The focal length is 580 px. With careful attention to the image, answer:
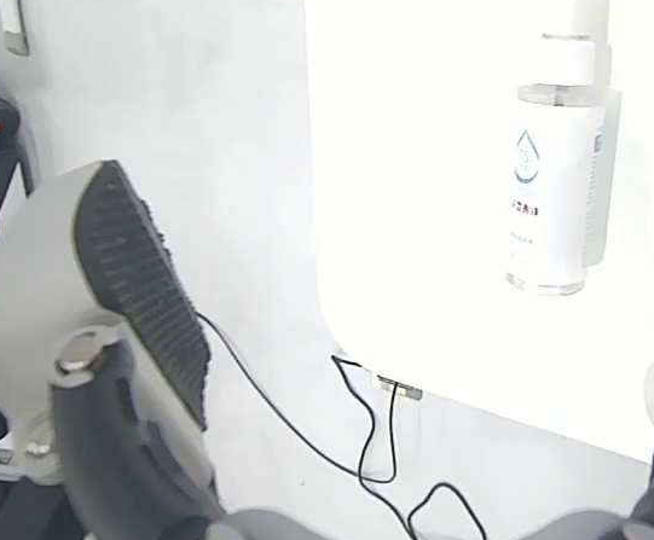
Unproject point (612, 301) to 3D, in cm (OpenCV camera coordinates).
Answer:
(14.1, 1.7, 27.5)

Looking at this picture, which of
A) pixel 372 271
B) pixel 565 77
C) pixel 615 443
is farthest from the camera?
pixel 372 271

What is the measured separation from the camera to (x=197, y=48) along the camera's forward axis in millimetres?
1248

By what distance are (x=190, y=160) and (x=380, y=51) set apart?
112.5 centimetres

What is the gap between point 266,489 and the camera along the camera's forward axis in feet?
5.228

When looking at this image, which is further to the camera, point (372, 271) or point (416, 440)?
point (416, 440)

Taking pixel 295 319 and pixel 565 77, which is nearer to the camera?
pixel 565 77

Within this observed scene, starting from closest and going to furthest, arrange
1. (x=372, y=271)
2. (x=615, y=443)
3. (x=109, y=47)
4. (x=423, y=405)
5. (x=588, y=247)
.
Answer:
(x=588, y=247), (x=615, y=443), (x=372, y=271), (x=423, y=405), (x=109, y=47)

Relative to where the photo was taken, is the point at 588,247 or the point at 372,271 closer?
the point at 588,247

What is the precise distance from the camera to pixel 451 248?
0.321 m

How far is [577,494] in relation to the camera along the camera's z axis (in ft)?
3.500

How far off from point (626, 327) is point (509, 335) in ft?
0.213

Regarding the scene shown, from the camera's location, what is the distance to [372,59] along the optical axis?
30.9 cm

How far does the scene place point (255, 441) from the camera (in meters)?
1.558

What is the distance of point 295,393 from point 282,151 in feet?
1.842

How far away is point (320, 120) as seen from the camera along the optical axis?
1.133ft

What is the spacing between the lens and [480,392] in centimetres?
34.5

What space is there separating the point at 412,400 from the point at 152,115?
2.871ft

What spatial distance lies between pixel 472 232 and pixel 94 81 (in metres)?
1.416

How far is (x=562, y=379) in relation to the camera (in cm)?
30.8

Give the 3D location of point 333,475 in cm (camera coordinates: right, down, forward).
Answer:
(1.8, 47.2, 142.9)

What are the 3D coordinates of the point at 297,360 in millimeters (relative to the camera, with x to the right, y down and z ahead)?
(-61, 200, 1371)

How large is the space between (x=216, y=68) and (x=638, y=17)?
44.25 inches
